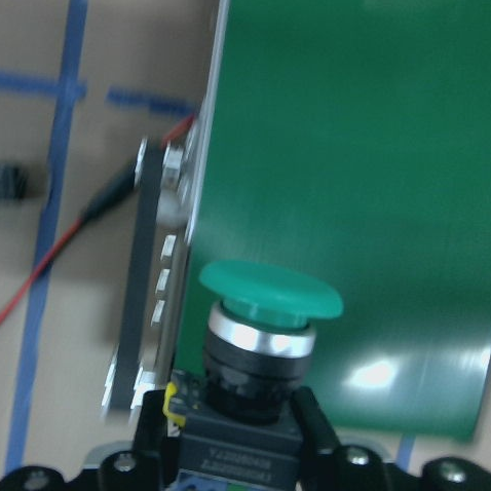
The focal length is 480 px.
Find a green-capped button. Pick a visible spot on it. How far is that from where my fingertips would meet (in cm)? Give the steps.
Where the fingertips would meet: at (225, 417), depth ≈ 16.0 cm
Green-capped button: at (273, 296), depth ≈ 10.7 cm
Forward = object depth - fingertip depth = 10.7 - 16.0 = -5.3 cm
Right of the fingertips ≈ 0.7 cm
Down from the fingertips ≈ -4.6 cm
Distance = √(forward² + right² + down²) = √((-5.3)² + 0.7² + (-4.6)²) = 7.1 cm
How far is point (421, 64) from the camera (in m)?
0.197
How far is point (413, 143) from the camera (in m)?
0.196
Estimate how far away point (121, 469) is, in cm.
10.9
